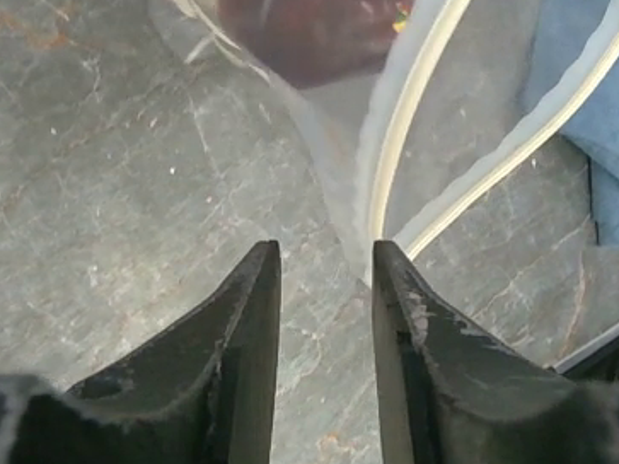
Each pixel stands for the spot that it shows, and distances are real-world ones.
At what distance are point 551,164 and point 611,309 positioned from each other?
13.6 cm

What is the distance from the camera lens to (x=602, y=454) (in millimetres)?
34

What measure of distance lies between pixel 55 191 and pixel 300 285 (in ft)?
0.483

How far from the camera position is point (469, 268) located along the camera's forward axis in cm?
46.6

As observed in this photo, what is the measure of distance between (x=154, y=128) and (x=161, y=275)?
7.7 centimetres

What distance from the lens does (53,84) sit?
32.6 cm

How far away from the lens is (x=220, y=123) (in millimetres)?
370

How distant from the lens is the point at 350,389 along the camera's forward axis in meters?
0.416

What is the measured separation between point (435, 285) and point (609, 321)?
192mm

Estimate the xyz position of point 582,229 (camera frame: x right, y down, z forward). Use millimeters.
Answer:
(220, -2, 528)

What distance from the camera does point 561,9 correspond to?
501 mm

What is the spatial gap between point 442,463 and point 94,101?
312mm

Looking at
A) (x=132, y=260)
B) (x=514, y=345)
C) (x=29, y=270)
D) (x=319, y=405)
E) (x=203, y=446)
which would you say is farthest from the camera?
(x=514, y=345)

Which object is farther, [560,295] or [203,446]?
[560,295]

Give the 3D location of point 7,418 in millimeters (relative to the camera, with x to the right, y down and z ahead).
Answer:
(-15, 9, 34)

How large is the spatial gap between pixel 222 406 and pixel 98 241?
0.917 feet

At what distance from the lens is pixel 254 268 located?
0.125 meters

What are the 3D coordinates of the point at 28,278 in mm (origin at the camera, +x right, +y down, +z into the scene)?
(-133, 22, 323)

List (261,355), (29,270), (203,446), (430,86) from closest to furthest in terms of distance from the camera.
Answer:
(203,446) → (261,355) → (29,270) → (430,86)

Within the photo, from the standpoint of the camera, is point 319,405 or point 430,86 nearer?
point 319,405

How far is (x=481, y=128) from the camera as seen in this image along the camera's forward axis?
47.2 cm

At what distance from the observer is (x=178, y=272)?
0.360 m

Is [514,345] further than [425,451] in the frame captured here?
Yes
